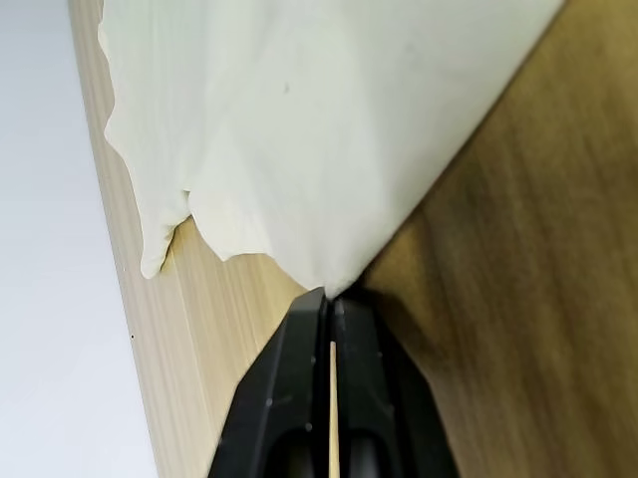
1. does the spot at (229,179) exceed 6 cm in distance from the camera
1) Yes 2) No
1) Yes
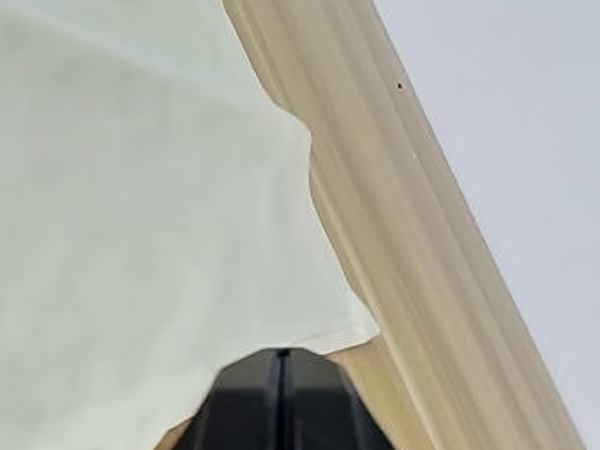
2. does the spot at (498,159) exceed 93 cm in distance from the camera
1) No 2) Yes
1) No
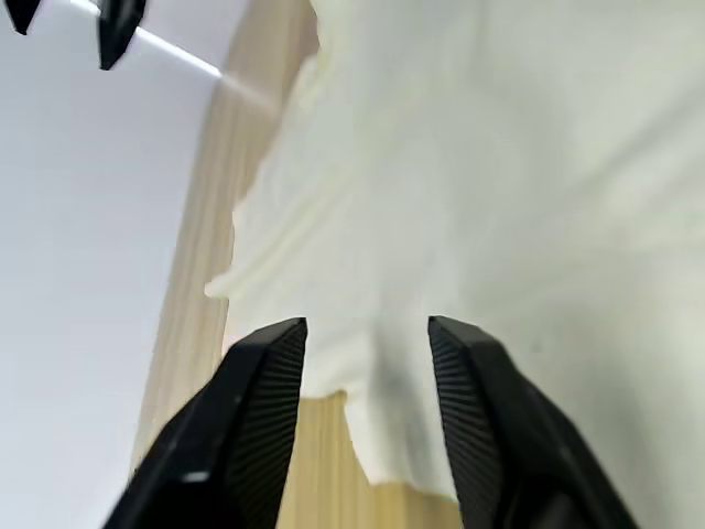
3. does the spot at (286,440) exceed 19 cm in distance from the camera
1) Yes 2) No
2) No
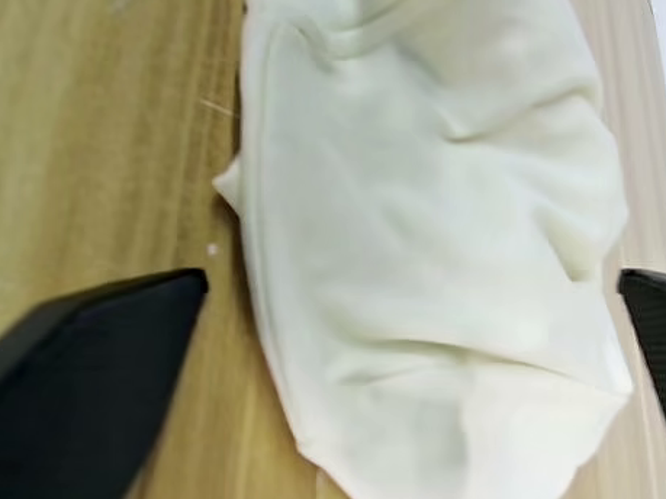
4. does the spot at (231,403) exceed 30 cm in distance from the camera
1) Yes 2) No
2) No
